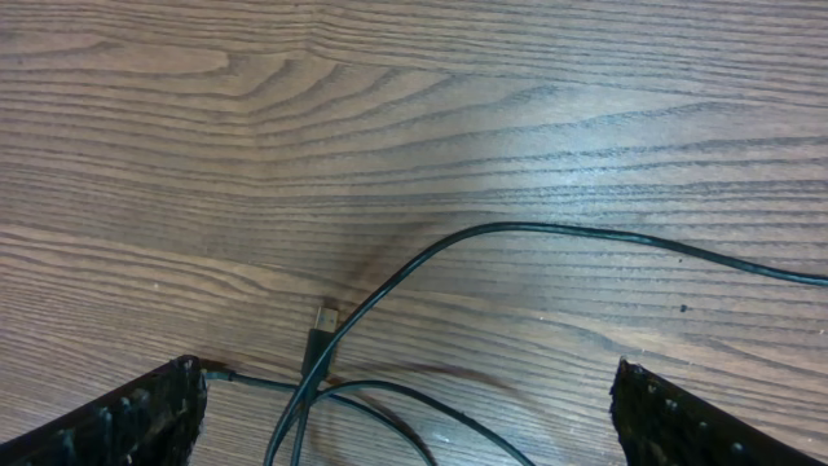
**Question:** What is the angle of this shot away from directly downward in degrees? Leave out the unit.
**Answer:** 9

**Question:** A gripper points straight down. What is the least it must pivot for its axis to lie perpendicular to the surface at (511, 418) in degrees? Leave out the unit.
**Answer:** 0

